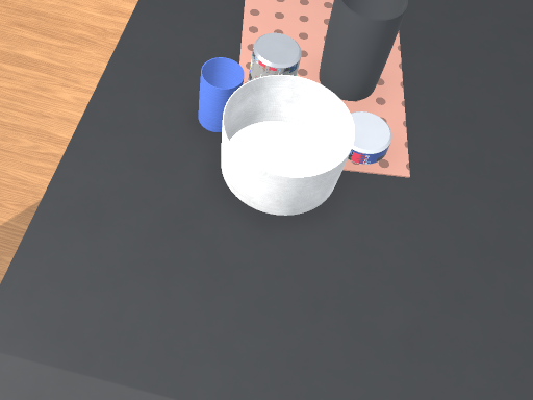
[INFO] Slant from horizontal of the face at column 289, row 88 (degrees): 87
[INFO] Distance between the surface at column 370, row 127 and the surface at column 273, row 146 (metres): 0.15
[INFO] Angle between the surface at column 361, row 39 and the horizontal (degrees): 89
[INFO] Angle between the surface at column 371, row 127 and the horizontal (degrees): 0
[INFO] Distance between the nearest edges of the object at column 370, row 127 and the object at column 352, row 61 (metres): 0.05
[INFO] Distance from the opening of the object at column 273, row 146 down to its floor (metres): 0.10
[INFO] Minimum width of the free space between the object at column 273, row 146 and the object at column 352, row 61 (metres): 0.08
